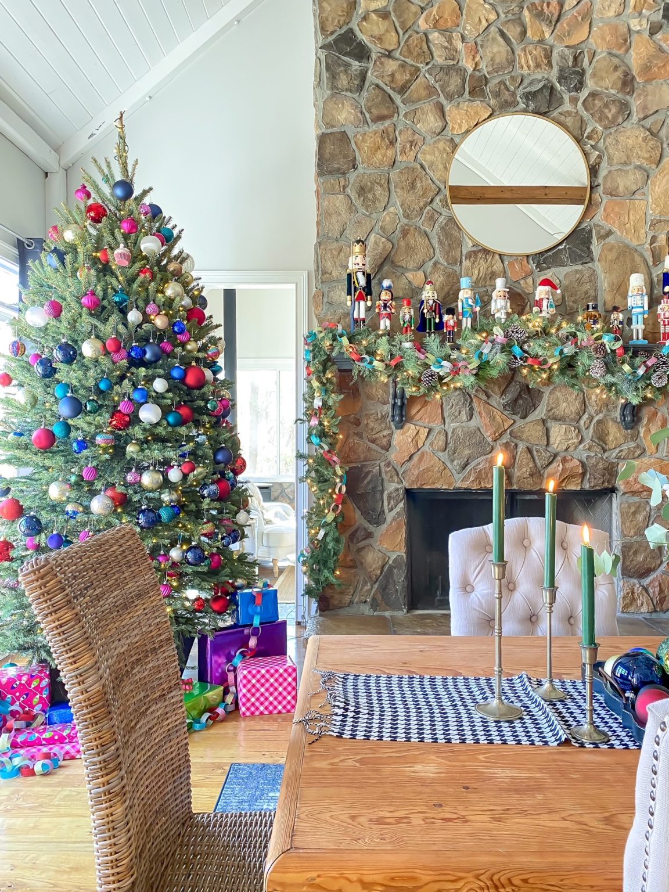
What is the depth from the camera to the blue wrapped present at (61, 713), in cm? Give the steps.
Edge pixels: (46, 716), (73, 716)
Real span across the view ≈ 10.9 cm
Span in the image = 73 − 46 = 27 px
Focal length ≈ 640 px
Distance = focal length × real span ÷ span in the image = 640 × 10.9 ÷ 27 = 258.4 cm
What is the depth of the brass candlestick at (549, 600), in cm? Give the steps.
Edge pixels: (543, 588), (554, 702)
Real span across the view ≈ 19.8 cm
Span in the image = √((554 − 543)² + (702 − 588)²) = 115 px
Distance = focal length × real span ÷ span in the image = 640 × 19.8 ÷ 115 = 110.2 cm
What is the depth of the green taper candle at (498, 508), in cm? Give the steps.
Edge pixels: (498, 453), (498, 563)
Real span across the view ≈ 17.3 cm
Span in the image = 563 − 453 = 110 px
Distance = focal length × real span ÷ span in the image = 640 × 17.3 ÷ 110 = 100.7 cm
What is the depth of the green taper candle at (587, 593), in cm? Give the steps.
Edge pixels: (587, 525), (588, 647)
Real span across the view ≈ 17.3 cm
Span in the image = √((588 − 587)² + (647 − 525)²) = 122 px
Distance = focal length × real span ÷ span in the image = 640 × 17.3 ÷ 122 = 90.8 cm
